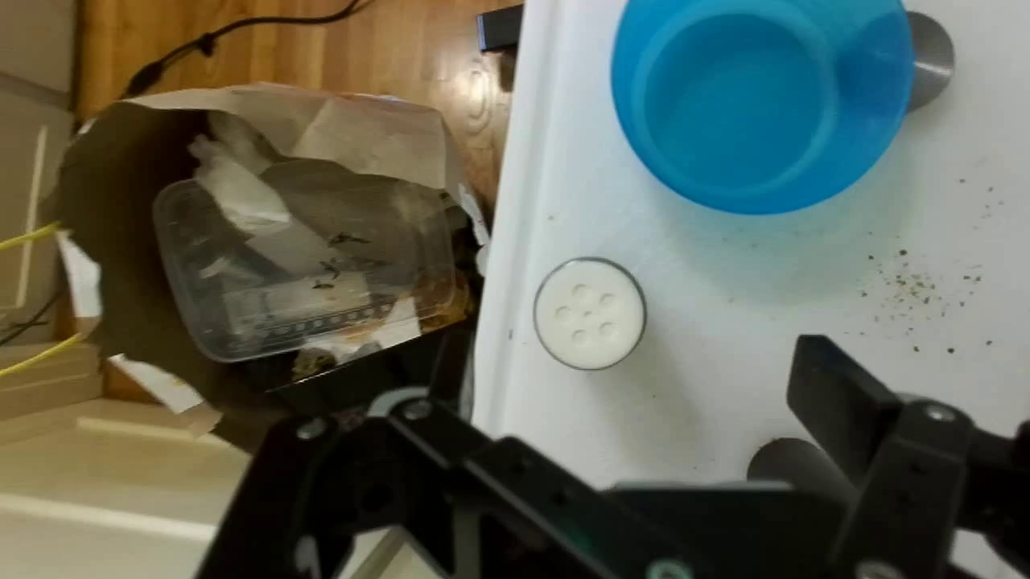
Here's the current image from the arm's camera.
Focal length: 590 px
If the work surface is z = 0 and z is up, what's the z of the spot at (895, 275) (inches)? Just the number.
0
